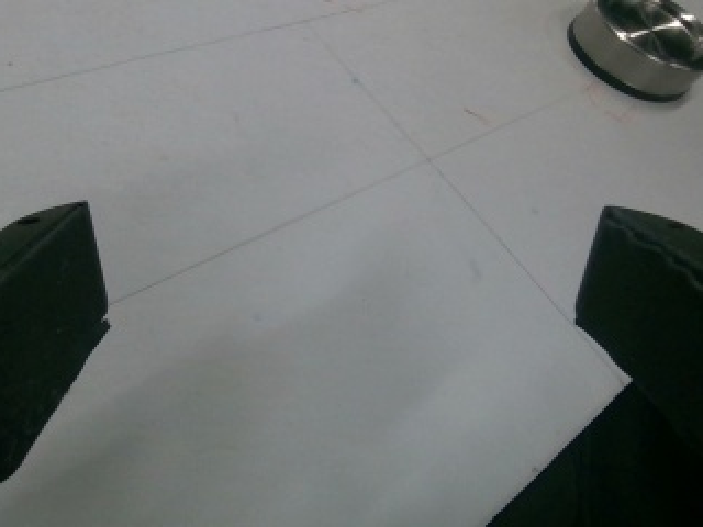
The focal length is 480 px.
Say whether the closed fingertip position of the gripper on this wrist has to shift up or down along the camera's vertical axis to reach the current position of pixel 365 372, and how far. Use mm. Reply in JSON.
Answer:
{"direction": "down", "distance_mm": 37}

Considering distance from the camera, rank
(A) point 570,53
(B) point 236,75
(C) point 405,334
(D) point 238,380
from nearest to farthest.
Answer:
(D) point 238,380
(C) point 405,334
(B) point 236,75
(A) point 570,53

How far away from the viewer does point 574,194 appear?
211 millimetres

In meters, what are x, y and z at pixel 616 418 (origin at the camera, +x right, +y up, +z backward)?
(0.087, -0.051, -0.164)

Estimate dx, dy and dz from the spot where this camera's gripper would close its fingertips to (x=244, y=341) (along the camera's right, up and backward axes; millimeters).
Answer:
(-27, -27, -29)

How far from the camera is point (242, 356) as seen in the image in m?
0.135

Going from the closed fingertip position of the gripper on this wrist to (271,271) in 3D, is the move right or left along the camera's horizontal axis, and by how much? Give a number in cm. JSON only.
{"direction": "left", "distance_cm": 2.1}

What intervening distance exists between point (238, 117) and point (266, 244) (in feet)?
0.187

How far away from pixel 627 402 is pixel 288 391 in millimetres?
116

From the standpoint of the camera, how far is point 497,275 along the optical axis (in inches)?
6.99

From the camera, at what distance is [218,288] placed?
143 mm

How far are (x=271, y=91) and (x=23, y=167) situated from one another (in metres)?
0.095

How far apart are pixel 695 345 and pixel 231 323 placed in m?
0.109

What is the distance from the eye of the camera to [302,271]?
0.505 ft

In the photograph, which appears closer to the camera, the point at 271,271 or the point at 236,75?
the point at 271,271

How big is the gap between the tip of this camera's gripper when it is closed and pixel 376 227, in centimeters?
6.6

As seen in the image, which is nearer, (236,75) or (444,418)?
(444,418)

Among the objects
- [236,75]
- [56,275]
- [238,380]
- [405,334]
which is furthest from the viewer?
[236,75]

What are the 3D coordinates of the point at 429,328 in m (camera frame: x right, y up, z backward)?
(0.025, -0.021, -0.158)

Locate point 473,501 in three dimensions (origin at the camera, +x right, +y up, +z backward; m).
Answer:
(0.034, -0.066, -0.135)

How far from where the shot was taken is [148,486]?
0.369 feet

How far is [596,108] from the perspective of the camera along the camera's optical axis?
249mm

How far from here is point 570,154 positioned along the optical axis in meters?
0.224

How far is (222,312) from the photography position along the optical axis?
0.458ft

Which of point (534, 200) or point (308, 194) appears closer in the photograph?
point (308, 194)

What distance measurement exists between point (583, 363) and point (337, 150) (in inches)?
4.57

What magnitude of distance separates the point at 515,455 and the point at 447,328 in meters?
0.042
